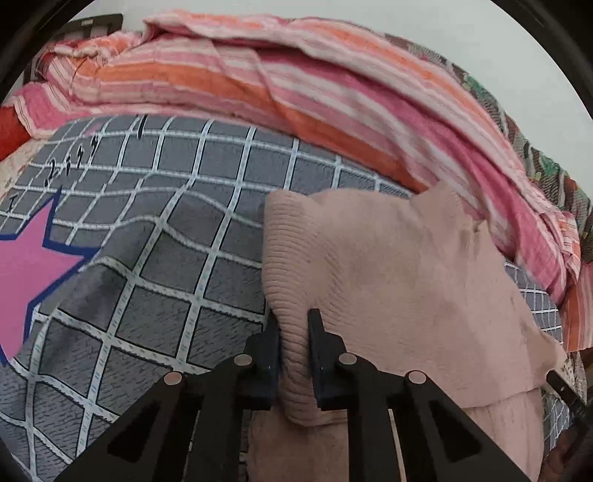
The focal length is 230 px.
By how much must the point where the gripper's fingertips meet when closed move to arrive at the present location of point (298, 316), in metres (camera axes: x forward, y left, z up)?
(-0.026, -0.003, 0.007)

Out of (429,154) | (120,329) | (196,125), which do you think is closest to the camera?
(120,329)

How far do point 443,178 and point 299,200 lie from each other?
0.715 ft

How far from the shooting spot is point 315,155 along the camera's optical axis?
0.191 meters

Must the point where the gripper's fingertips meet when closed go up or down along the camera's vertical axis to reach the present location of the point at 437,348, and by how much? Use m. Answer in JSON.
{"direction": "down", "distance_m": 0.032}

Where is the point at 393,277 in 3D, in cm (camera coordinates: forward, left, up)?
(15.9, -7.5, -1.5)

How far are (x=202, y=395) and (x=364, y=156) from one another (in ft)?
0.894

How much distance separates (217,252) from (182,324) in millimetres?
55

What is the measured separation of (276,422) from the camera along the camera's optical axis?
80mm

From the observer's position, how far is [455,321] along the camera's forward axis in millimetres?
151

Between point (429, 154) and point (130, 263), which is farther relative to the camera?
point (429, 154)

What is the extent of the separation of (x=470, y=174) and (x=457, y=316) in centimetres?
19.2

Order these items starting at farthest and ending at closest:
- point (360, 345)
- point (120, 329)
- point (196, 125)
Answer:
point (196, 125)
point (360, 345)
point (120, 329)

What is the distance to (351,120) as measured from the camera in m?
0.220

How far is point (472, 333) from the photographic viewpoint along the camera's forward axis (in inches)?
5.73

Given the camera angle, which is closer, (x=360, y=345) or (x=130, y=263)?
(x=130, y=263)

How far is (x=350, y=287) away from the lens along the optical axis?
0.459 feet

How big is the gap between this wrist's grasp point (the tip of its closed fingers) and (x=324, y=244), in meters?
0.047

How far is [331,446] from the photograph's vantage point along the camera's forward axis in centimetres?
7.5

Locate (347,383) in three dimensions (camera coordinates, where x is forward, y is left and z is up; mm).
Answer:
(70, -19, -44)

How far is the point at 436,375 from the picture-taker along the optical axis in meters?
0.120

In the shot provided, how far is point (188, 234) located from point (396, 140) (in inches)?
9.44

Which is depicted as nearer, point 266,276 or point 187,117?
point 266,276

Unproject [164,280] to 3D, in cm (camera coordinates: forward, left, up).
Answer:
(11.6, 7.4, -1.3)

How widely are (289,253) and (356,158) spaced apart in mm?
187

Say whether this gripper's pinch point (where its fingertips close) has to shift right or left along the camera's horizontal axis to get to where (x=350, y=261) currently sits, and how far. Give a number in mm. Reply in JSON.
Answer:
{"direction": "right", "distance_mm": 38}

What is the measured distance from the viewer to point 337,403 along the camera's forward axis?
66mm
